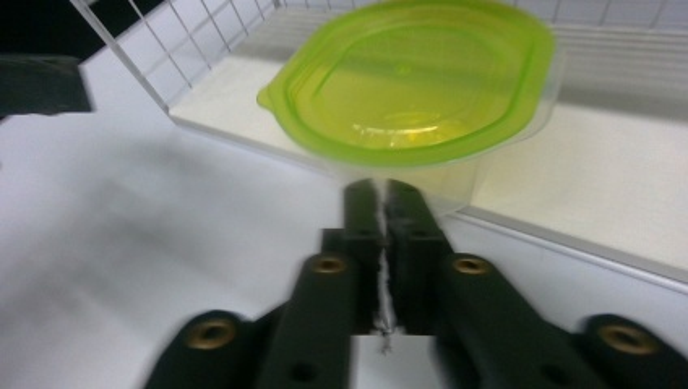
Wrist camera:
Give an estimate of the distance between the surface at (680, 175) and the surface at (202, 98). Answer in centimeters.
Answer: Looks like 29.1 cm.
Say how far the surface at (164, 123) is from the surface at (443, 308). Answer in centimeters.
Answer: Best guess: 28.9 cm.
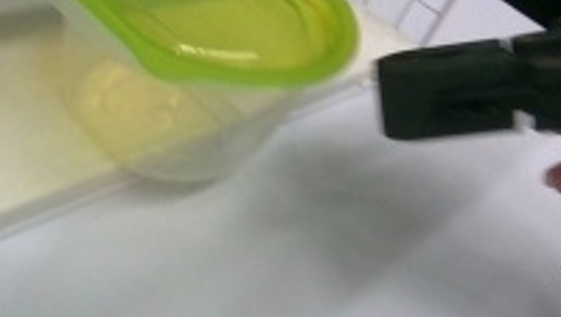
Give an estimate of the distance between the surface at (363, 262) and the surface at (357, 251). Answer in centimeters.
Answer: Looks like 0.5 cm.
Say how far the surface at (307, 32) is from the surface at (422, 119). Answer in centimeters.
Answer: Best guess: 5.3 cm.
